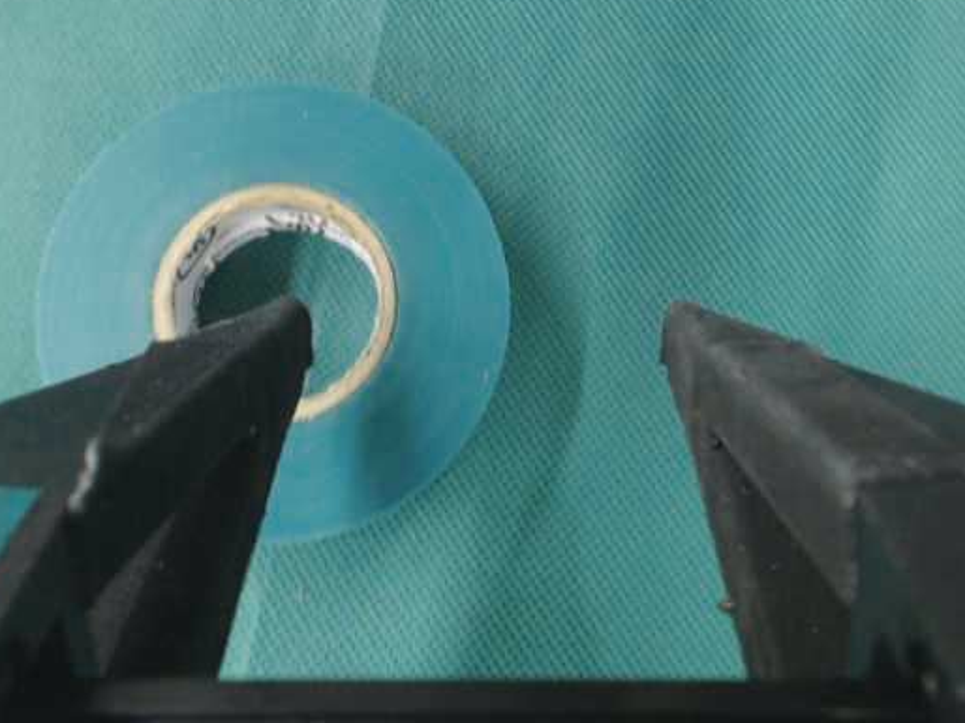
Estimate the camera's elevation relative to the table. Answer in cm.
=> 20.3
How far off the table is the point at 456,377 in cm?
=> 1.8
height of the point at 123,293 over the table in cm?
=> 1.9
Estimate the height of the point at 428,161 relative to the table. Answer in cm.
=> 1.8
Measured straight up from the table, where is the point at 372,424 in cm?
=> 1.8
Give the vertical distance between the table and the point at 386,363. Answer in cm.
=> 1.8
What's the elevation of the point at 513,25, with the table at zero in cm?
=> 0.0
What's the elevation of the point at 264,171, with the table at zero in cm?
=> 1.8
